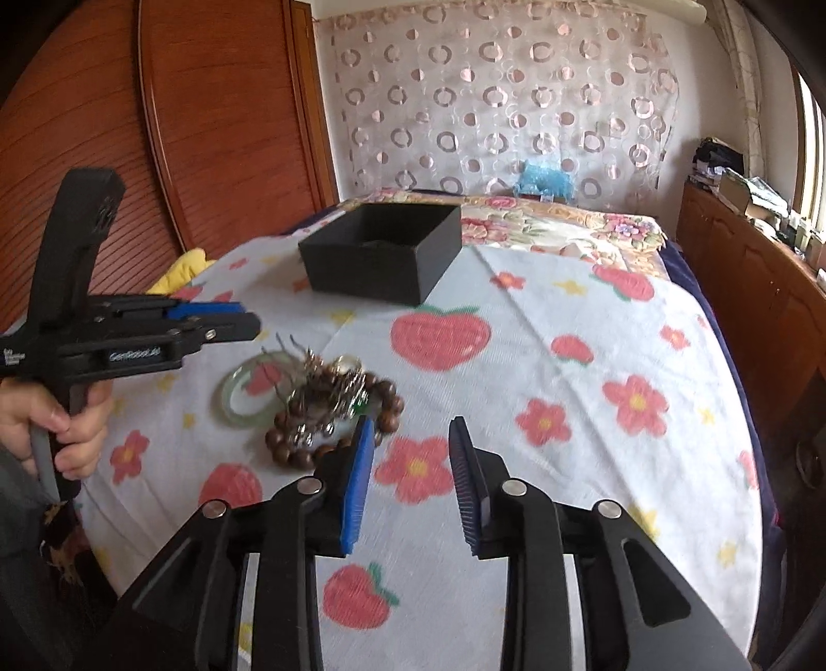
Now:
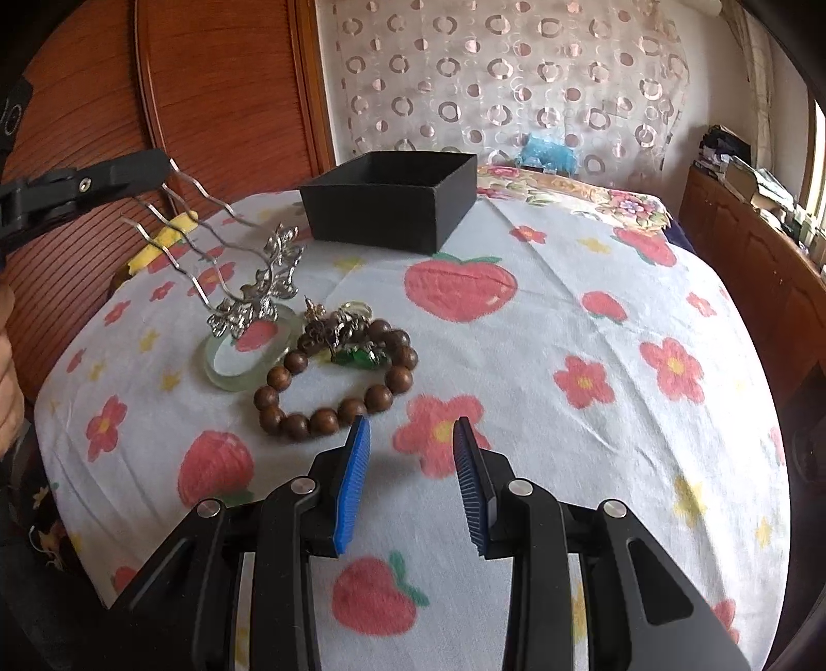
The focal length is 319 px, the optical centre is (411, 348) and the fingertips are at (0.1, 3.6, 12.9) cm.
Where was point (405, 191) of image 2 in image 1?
[389, 252]
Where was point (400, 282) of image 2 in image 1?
[387, 334]
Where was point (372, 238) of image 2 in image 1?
[363, 291]
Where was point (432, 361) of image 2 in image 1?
[411, 408]
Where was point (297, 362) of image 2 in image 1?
[298, 408]
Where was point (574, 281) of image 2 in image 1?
[545, 326]
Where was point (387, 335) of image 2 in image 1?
[376, 386]
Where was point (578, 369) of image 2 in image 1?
[539, 411]
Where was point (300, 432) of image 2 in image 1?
[307, 463]
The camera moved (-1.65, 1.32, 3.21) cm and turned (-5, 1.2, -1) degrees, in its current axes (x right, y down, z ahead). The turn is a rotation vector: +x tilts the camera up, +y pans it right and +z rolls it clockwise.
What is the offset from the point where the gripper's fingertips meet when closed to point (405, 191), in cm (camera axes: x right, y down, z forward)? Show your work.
Same point in image 1: (389, 252)
Lens distortion: too large to triangulate
Estimated depth: about 21.2 cm
Right of the camera: about -0.4 cm
Down from the camera: about -11.4 cm
Offset = (right, down, depth) - fingertips = (-0.4, -11.4, 21.2) - (0.1, 3.6, 12.9) = (-0.5, -15.0, 8.3) cm
Would closing now pinch that exact spot? no
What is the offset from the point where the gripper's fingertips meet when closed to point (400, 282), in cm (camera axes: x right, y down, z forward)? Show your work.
Same point in image 1: (387, 334)
Lens distortion: too large to triangulate
Estimated depth: about 22.4 cm
Right of the camera = (x - centre x) * depth / focal length = (400 - 411) * 22.4 / 319 = -0.8 cm
Down from the camera = (y - centre y) * depth / focal length = (282 - 348) * 22.4 / 319 = -4.6 cm
Offset = (right, down, depth) - fingertips = (-0.8, -4.6, 22.4) - (0.1, 3.6, 12.9) = (-0.9, -8.2, 9.5) cm
Would closing now pinch that exact spot? no
